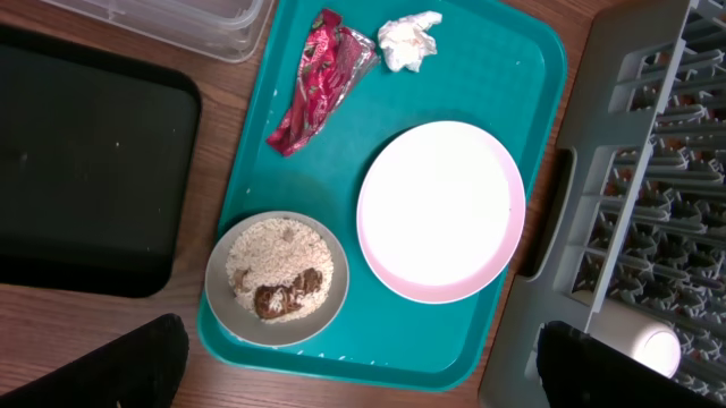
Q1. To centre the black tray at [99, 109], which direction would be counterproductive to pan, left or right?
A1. right

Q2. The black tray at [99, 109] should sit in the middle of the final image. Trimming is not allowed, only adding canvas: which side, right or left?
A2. left

